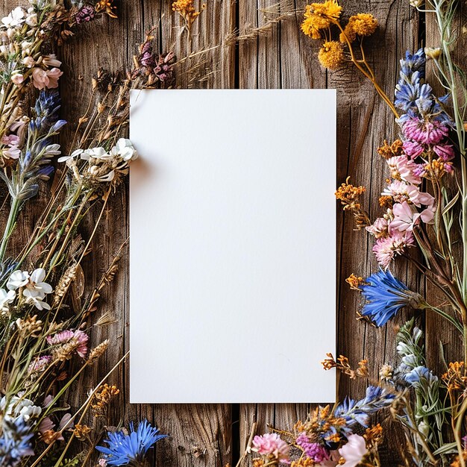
Operator: Where along the depth axis is the dried flower located at column 346, row 366, counting from the camera? [centimeters] Digits only.
Robot: 34.9
Operator: Where along the depth axis is the blank white card, counting from the camera? [centimeters] Digits only.
Robot: 36.2
Operator: Where along the depth axis is the magenta flower located at column 424, row 130, counting from the camera? [centimeters] Digits only.
Robot: 35.2
Operator: Where along the depth axis is the white flower located at column 31, row 286, counting from the camera? [centimeters] Digits only.
Robot: 34.2
Operator: Where along the depth axis is the blue cornflower located at column 386, row 297, counting from the camera? [centimeters] Digits only.
Robot: 35.2
Operator: Where along the depth axis is pixel column 415, row 301, counting from the camera? [centimeters] Digits only.
Robot: 35.5
Operator: How far back from the lens is pixel column 62, row 342? [centimeters] Digits only.
Robot: 35.2
